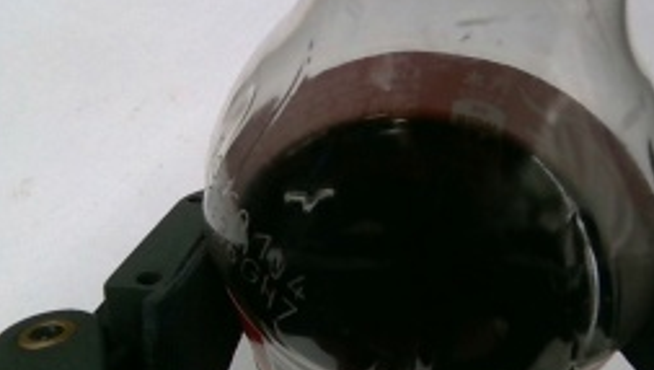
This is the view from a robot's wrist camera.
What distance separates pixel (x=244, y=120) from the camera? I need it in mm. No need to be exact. 80 mm
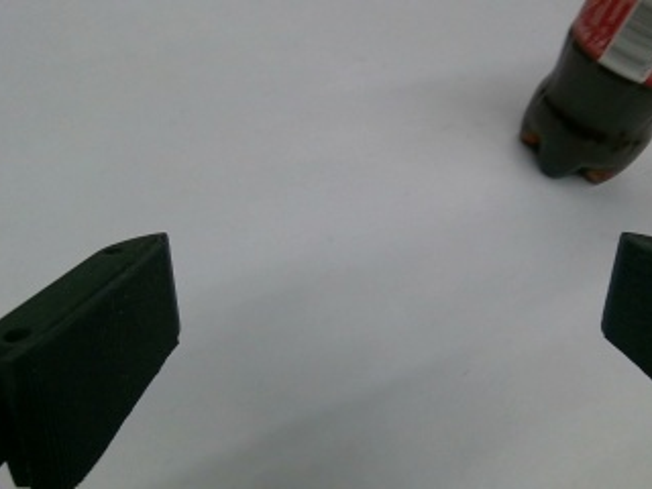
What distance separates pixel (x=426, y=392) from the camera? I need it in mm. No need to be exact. 162 mm
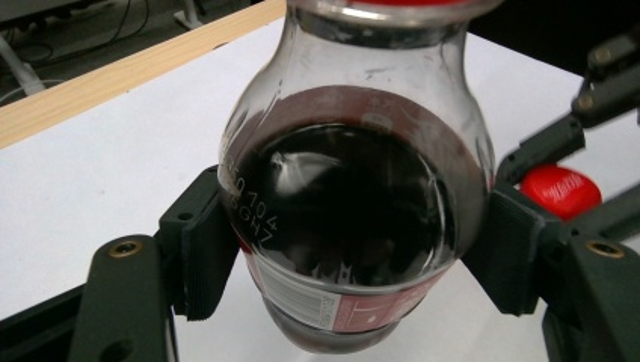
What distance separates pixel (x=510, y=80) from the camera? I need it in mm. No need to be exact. 396 mm
